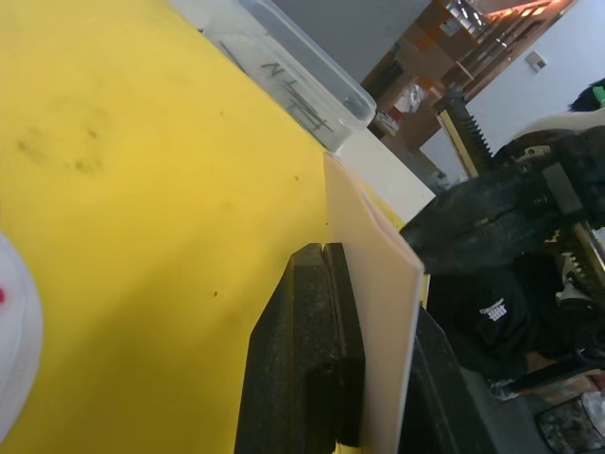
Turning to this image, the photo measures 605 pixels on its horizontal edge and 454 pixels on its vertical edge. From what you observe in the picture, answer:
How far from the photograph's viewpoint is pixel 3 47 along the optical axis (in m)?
0.205

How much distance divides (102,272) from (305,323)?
132 mm

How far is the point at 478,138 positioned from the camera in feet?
0.568

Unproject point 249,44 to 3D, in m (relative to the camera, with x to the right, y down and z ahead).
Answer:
(-0.068, -0.222, 0.450)

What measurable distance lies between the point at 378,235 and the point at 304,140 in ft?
1.112

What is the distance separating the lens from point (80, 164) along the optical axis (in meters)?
0.190

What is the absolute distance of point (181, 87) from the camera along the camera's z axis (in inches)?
11.74

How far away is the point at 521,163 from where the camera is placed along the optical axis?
15.0 centimetres

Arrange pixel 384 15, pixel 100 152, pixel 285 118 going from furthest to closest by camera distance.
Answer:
1. pixel 384 15
2. pixel 285 118
3. pixel 100 152

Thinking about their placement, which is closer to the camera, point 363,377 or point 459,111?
point 363,377

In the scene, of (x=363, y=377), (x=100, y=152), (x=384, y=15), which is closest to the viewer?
(x=363, y=377)

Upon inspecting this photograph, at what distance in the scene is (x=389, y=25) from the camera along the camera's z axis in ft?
3.015

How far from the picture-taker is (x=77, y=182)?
18.2cm

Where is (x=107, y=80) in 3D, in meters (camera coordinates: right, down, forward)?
(-0.131, -0.097, 0.244)

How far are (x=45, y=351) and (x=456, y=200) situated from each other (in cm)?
15.5

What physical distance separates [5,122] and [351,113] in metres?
0.311

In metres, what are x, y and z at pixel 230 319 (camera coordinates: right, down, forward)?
(-0.038, 0.047, 0.190)

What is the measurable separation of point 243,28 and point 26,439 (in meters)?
0.448

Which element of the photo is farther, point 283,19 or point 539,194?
point 283,19

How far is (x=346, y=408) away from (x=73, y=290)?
13.3 cm

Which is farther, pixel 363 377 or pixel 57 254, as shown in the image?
pixel 57 254

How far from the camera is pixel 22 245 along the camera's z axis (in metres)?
0.148

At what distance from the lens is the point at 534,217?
0.141 m
